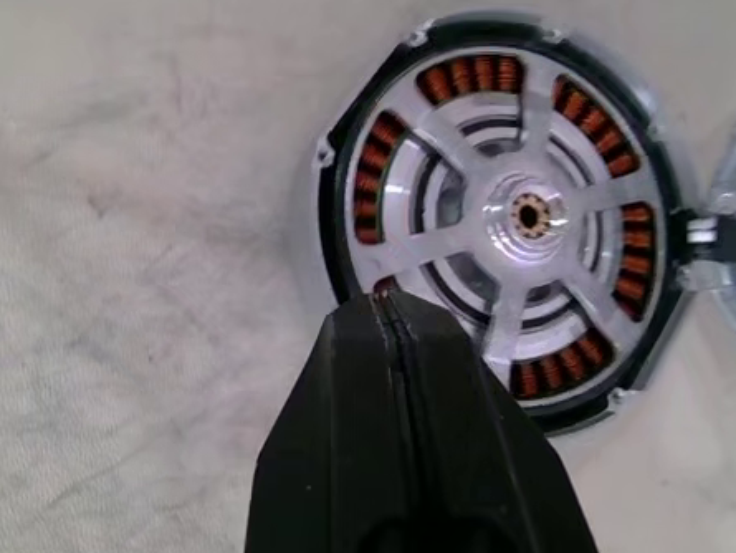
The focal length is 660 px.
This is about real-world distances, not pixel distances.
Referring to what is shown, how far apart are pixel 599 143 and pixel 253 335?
0.095 m

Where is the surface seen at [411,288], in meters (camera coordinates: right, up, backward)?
(0.009, -0.003, -0.143)

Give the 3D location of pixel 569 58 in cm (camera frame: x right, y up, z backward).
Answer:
(5.0, 5.5, -16.5)

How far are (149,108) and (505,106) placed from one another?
0.083 metres

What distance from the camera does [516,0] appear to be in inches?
6.77

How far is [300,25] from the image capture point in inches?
5.97

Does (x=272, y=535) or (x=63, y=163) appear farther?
(x=63, y=163)

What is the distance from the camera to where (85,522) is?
0.423 feet

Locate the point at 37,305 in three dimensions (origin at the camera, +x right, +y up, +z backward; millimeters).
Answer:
(-68, -6, -129)

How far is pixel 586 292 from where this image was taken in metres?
0.155

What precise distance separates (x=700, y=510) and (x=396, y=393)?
140 millimetres

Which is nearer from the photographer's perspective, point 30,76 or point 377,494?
point 377,494

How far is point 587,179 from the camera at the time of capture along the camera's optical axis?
0.160m

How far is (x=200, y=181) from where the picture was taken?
0.467 feet

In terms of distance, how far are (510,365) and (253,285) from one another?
0.194 feet

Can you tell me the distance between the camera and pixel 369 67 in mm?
155

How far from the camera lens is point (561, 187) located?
6.15 inches

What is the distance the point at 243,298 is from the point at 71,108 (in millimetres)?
55

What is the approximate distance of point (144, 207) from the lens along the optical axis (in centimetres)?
13.8

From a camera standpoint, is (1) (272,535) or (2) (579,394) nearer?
(1) (272,535)

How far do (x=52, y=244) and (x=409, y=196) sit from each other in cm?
7.8
